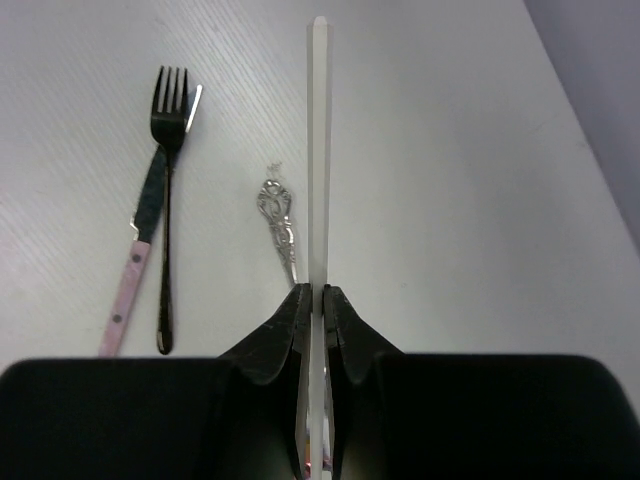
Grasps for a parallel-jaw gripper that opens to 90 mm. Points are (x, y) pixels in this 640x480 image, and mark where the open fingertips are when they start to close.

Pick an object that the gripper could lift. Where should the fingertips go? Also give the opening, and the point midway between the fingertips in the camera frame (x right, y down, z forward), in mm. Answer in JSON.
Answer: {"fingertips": [[139, 140], [203, 144]], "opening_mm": 44, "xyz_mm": [-103, -68, 280]}

